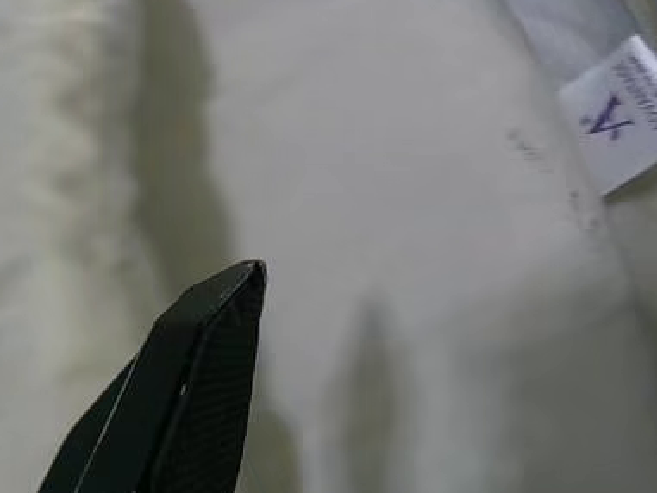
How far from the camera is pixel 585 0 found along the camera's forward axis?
0.809 feet

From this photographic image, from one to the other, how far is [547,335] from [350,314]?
0.054 metres

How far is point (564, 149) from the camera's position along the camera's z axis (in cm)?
20.7

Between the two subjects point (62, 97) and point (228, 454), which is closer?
point (228, 454)

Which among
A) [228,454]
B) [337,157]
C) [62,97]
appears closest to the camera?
[228,454]

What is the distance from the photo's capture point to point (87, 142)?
6.52 inches

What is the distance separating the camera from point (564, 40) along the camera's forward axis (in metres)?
0.234

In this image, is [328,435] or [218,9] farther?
[218,9]

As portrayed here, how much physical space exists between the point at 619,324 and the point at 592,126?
68 millimetres

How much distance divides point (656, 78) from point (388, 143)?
0.088 meters

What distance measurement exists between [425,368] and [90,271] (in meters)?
0.088

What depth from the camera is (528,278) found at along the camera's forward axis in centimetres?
19.1

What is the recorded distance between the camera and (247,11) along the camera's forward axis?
245 millimetres

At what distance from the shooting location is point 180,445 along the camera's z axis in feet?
0.252

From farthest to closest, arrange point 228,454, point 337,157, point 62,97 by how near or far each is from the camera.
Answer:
1. point 337,157
2. point 62,97
3. point 228,454

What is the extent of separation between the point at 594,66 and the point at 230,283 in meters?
0.179

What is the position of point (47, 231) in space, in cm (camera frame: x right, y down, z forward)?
(-5.7, -0.4, 15.2)

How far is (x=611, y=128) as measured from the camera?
21.0 cm

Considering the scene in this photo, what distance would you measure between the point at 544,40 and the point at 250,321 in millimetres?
175

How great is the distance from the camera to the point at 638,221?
0.207m

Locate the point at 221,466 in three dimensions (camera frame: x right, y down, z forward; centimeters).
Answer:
(-1.3, 2.6, 8.9)

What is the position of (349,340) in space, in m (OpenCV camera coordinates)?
(0.006, 0.025, 0.193)
